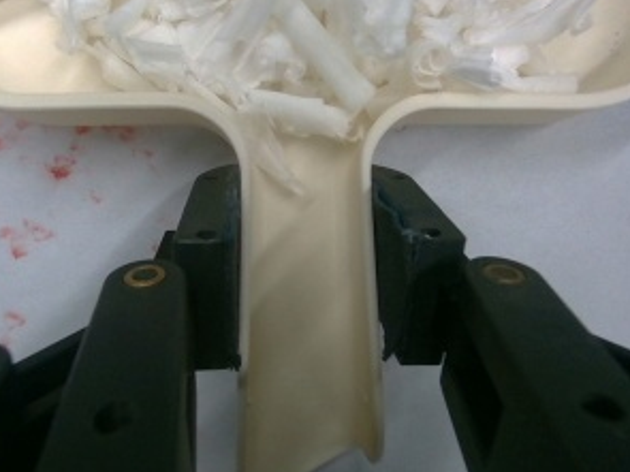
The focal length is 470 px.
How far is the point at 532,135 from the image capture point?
116mm

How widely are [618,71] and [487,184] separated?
3.4 centimetres

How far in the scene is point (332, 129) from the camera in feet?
0.313

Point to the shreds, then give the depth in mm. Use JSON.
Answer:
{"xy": [272, 33], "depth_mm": 95}

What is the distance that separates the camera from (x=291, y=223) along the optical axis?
99 mm

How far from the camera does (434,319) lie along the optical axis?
0.079 meters

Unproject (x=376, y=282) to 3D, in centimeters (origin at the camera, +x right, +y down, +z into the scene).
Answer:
(1.1, 0.9, 8.8)

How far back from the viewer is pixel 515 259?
113 millimetres

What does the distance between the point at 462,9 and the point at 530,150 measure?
0.039 metres

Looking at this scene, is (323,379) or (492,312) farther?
(323,379)

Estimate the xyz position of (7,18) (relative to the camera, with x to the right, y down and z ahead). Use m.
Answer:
(-0.068, -0.048, 0.096)

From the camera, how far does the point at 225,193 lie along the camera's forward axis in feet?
0.276

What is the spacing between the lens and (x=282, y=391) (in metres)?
0.093

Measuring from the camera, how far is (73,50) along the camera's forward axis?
0.314 feet

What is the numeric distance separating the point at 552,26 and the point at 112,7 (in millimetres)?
93

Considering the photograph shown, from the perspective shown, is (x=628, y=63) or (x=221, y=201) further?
(x=628, y=63)

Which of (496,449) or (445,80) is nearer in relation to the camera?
(496,449)

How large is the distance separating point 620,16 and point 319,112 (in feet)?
0.240
